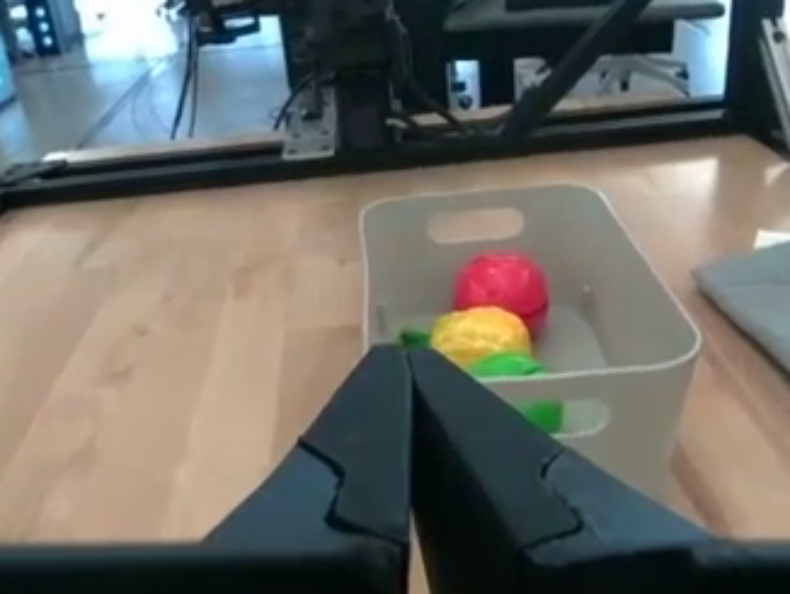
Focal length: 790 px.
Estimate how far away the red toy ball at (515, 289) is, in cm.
44.7
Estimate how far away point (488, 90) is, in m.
1.132
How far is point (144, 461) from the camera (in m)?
0.403
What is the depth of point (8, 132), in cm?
415.3
